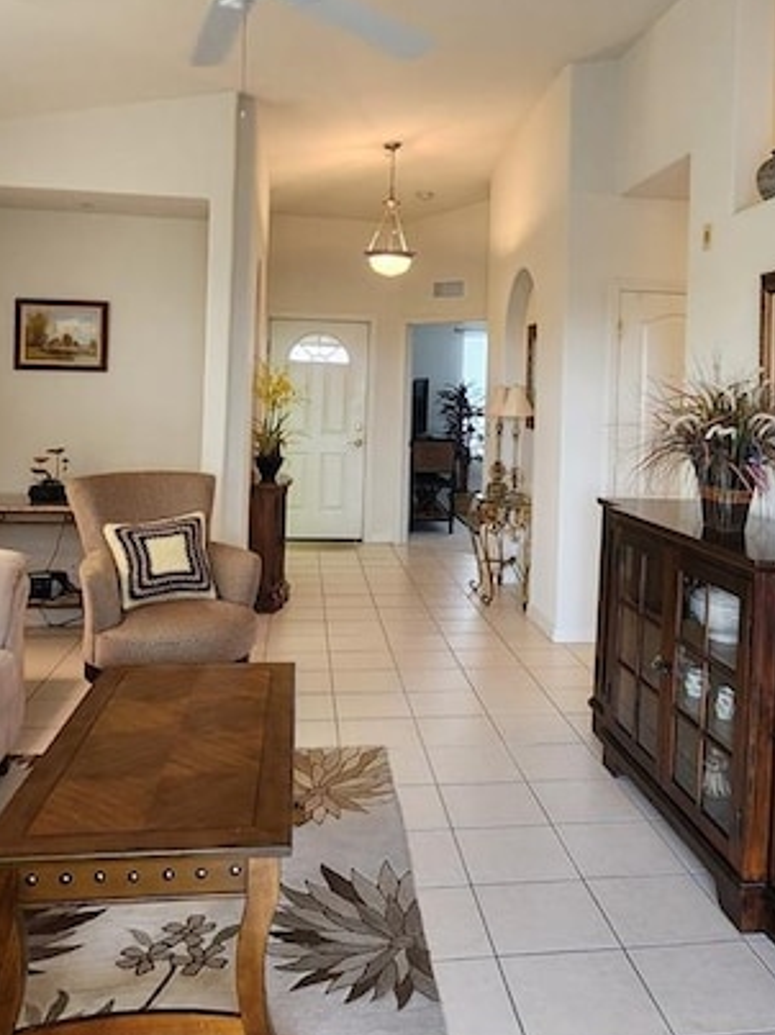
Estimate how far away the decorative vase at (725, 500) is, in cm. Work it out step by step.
Opposite edges: (721, 458), (729, 544)
Actual size: about 28.5 cm
Apparent size = sqrt((729 - 721)^2 + (544 - 458)^2) = 86 px
Focal length: about 940 px
Distance from the camera = focal length * actual size / apparent size = 940 * 28.5 / 86 = 311.5 cm
